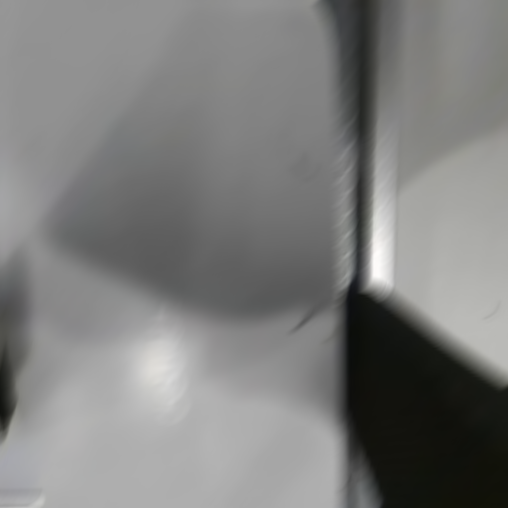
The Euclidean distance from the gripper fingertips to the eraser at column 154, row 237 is 2.9 cm.
